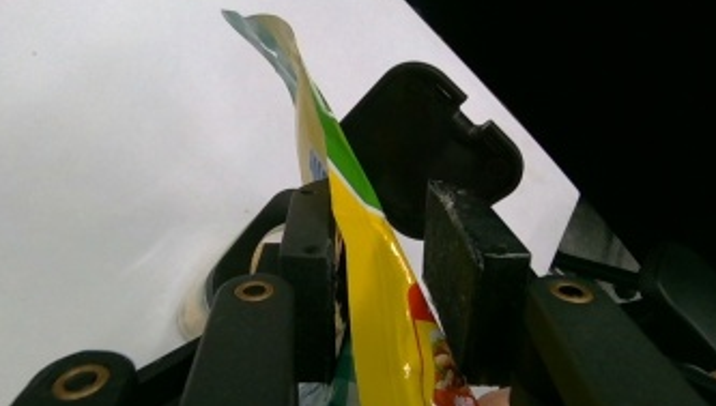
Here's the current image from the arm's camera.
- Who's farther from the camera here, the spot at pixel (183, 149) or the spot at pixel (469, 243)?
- the spot at pixel (183, 149)
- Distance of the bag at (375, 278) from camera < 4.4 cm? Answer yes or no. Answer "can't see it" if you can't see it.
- no
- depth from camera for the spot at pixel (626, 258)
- 155.3 cm
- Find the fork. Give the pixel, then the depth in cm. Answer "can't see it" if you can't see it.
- can't see it
